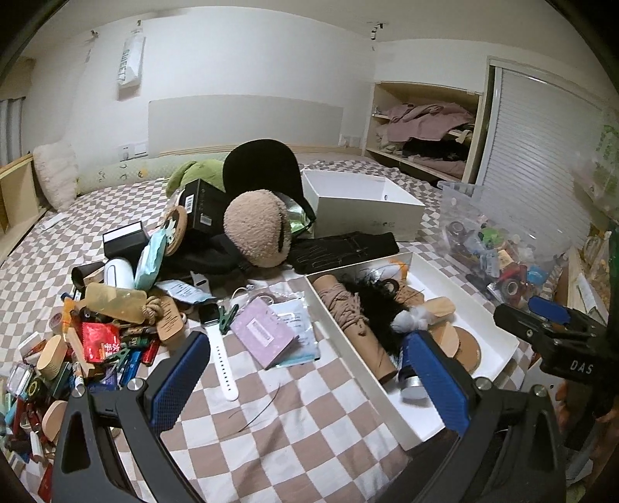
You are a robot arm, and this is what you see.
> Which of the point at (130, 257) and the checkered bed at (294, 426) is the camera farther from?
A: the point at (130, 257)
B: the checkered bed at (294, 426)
A
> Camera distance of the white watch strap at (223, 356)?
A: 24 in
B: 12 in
B
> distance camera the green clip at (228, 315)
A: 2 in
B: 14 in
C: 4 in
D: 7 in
B
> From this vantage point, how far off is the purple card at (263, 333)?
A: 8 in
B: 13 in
B
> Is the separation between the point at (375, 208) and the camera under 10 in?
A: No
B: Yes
A
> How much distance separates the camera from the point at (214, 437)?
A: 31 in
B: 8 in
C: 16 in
B
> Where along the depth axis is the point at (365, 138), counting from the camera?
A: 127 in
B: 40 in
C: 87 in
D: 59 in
D
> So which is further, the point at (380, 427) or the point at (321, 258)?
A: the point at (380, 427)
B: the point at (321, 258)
B
